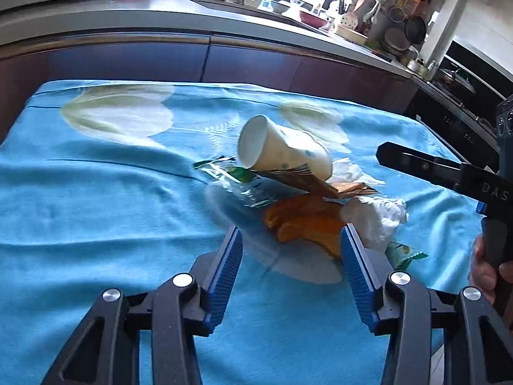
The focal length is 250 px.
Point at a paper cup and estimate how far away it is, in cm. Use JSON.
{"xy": [266, 144], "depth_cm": 21.8}
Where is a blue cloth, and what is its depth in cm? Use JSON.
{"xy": [93, 198], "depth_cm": 16.1}
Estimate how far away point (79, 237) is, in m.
0.13
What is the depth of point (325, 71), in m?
0.91
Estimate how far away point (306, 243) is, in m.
0.22
